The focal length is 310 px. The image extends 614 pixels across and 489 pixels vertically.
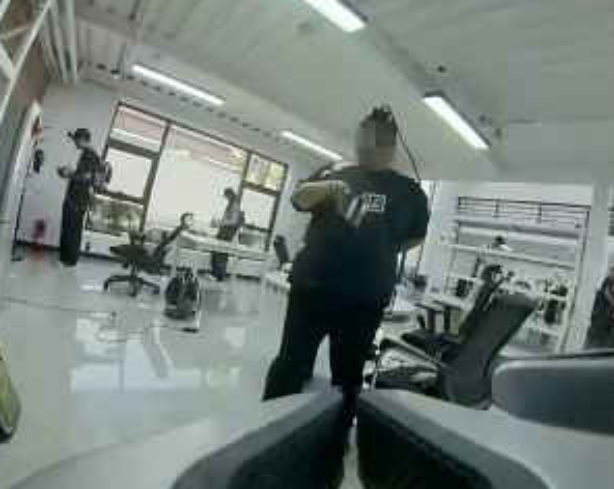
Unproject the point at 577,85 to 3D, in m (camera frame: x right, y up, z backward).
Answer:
(2.292, 1.392, -1.955)

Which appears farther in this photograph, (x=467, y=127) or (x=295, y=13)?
(x=467, y=127)

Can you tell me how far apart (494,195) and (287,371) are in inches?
162.19

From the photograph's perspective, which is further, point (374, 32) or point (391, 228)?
point (374, 32)

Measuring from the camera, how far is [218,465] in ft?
0.21

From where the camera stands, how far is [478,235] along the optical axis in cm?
407.3

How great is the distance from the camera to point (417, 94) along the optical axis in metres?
2.69

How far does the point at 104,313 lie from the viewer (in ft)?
7.99

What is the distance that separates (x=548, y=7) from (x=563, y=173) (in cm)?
269.9

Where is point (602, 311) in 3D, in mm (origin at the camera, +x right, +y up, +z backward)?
(4597, -1082, -3639)

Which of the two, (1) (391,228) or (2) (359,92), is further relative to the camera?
(2) (359,92)

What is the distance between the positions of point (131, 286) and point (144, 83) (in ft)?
10.30

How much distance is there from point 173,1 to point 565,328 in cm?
531.3

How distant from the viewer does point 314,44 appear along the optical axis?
269.7cm

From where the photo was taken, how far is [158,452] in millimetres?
67

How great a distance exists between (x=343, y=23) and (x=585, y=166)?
12.020 ft

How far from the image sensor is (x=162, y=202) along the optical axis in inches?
192.72

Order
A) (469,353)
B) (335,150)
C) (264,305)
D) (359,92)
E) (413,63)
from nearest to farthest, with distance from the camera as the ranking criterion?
(469,353), (413,63), (359,92), (264,305), (335,150)

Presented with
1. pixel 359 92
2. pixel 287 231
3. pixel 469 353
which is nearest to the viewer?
pixel 469 353

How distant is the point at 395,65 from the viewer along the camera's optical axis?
2.41 metres

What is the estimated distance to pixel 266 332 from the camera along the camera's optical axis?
3.10 metres

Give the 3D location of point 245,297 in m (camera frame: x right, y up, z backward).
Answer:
(-0.856, -0.735, -4.338)

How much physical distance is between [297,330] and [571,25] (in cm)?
263.8
